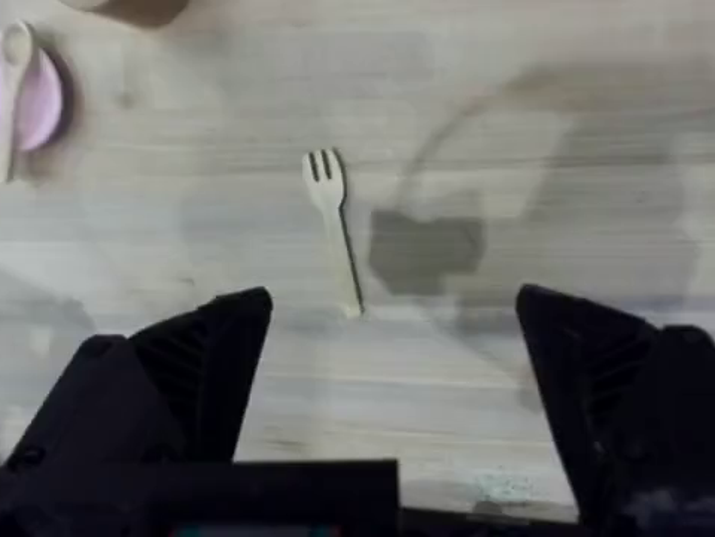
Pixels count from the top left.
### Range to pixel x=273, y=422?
41 cm

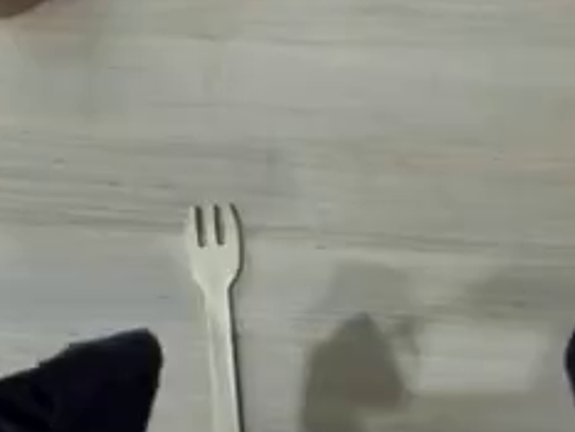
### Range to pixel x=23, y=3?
44 cm

